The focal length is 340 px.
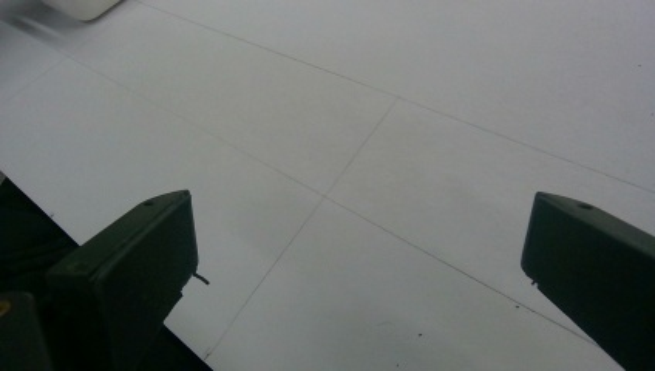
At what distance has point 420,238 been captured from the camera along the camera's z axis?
0.19 metres

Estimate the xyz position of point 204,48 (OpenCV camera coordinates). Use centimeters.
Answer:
(-10.9, -12.2, 29.8)

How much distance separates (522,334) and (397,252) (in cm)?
6.9

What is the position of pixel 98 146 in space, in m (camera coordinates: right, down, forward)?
(-0.176, -0.030, 0.257)

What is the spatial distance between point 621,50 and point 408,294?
23.1 centimetres

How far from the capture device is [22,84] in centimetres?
30.8

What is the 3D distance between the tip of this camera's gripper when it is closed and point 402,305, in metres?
0.09

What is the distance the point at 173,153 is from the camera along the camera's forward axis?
243mm

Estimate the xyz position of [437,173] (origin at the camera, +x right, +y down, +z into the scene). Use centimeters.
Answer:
(6.8, -0.7, 20.6)

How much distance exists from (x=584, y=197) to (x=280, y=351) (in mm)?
185

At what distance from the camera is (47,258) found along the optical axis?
21.1 cm

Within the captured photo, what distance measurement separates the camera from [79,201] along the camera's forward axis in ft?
0.76

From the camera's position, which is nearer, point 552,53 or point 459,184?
point 459,184

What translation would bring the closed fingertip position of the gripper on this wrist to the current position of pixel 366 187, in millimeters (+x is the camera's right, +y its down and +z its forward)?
(16, -5, 96)

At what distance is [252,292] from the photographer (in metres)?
0.19

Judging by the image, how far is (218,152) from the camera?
0.24 m

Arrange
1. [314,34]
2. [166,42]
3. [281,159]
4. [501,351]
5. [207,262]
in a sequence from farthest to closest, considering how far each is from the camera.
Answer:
[166,42]
[314,34]
[281,159]
[207,262]
[501,351]

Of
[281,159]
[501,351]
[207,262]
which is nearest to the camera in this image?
[501,351]

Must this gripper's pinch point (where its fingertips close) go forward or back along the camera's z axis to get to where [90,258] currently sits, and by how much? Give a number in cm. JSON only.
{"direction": "back", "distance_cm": 5.1}

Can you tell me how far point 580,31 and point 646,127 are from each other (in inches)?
3.62

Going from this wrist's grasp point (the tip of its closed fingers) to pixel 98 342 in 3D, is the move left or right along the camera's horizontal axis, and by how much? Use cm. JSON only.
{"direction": "left", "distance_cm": 4.9}

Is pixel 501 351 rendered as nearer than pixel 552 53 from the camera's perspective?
Yes

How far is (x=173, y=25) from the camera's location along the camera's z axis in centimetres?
32.3

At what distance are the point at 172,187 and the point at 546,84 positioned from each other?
26.5cm

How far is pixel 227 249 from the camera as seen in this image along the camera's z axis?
0.658ft

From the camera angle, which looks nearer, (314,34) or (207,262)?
(207,262)

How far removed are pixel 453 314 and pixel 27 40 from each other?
46.3cm
